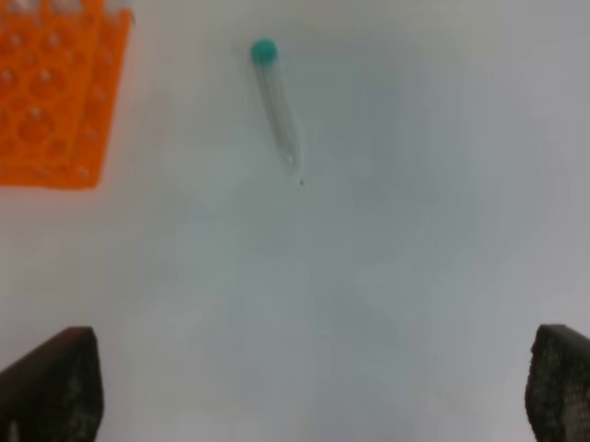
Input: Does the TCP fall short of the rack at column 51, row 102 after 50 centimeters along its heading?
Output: No.
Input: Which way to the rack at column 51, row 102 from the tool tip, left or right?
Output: To line up with the rack at column 51, row 102, the gripper must shift left.
